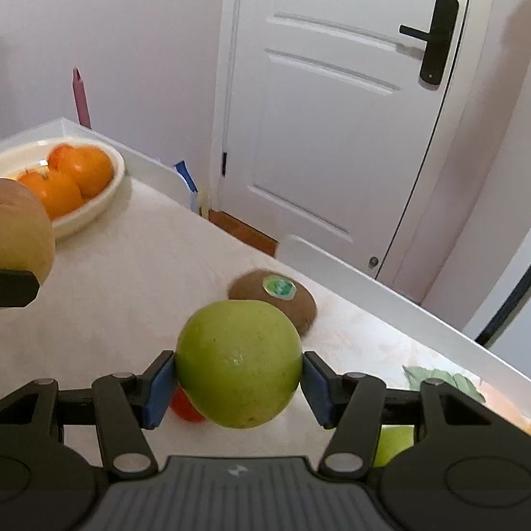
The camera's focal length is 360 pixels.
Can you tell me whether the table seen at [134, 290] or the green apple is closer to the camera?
The green apple
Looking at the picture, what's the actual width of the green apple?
0.05 m
